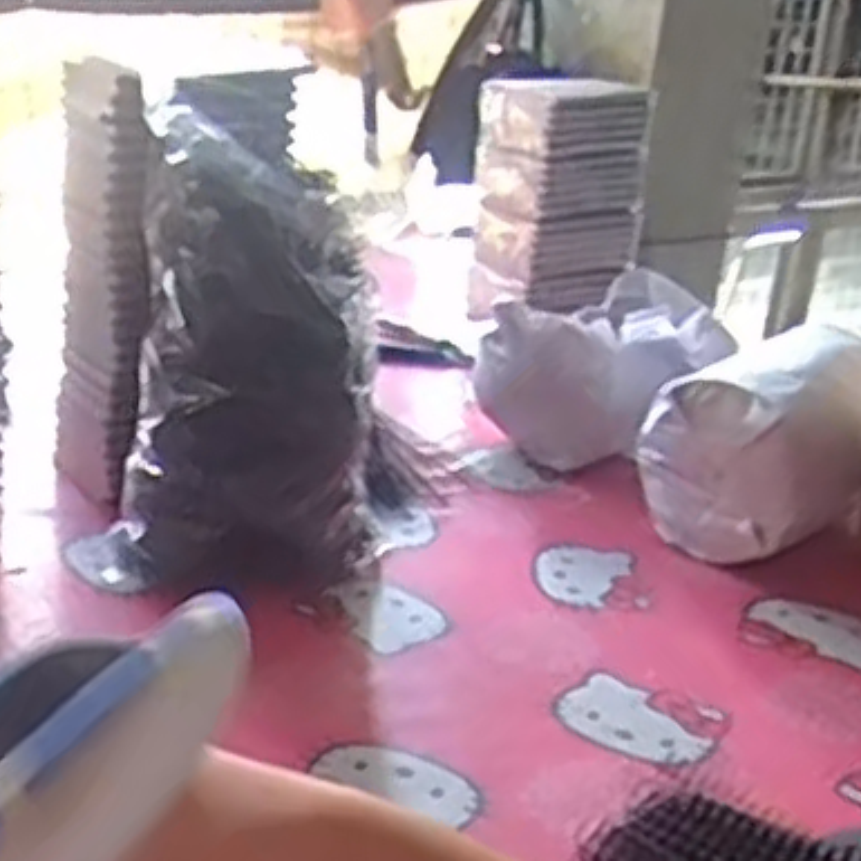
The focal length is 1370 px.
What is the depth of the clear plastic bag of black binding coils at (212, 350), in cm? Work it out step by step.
Opposite edges: (199, 111), (107, 592)
Physical size ≈ 28.2 cm
Apparent size = √((199 - 107)² + (592 - 111)²) = 490 px
Distance from the camera = focal length · physical size / apparent size = 1370 · 28.2 / 490 = 78.8 cm
